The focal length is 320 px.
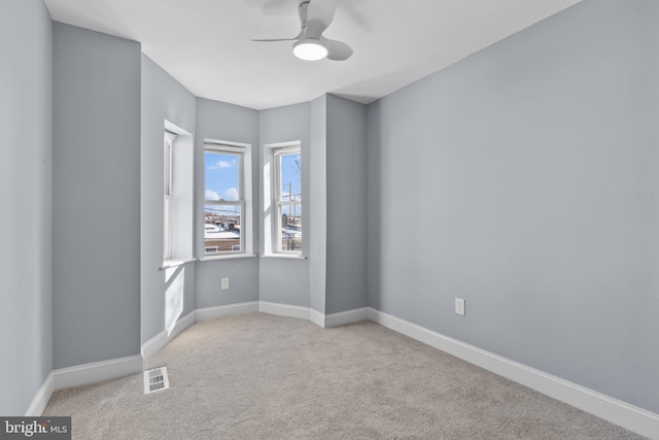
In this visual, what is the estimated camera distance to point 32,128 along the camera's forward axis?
1842mm

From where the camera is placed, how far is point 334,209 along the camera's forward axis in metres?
3.55

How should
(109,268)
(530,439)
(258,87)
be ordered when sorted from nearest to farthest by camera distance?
1. (530,439)
2. (109,268)
3. (258,87)

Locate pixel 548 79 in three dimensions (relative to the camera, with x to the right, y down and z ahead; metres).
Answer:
(1.46, -0.94, 2.13)

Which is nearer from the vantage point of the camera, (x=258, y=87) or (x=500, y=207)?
(x=500, y=207)

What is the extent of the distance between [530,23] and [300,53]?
160 cm

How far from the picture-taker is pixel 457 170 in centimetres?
275

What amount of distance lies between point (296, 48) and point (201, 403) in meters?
2.34

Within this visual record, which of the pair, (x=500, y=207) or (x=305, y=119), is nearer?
(x=500, y=207)

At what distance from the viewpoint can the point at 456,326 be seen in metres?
2.74

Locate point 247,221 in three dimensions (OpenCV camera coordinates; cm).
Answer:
(-103, 1, 402)

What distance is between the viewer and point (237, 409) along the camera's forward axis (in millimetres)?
1961

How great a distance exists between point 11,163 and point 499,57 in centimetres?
315

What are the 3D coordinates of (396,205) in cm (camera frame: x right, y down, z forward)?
(72, -15, 338)

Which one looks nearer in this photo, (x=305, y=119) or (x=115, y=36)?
(x=115, y=36)

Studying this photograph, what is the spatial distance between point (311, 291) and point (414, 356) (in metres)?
1.39

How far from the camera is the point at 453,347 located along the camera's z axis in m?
2.75

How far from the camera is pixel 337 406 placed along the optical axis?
1994 mm

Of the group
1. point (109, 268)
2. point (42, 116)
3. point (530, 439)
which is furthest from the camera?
point (109, 268)

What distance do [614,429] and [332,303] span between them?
92.5 inches

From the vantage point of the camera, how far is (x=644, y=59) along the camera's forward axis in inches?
68.0

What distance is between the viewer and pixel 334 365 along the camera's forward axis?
2.57 m

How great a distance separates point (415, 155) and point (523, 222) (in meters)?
1.23
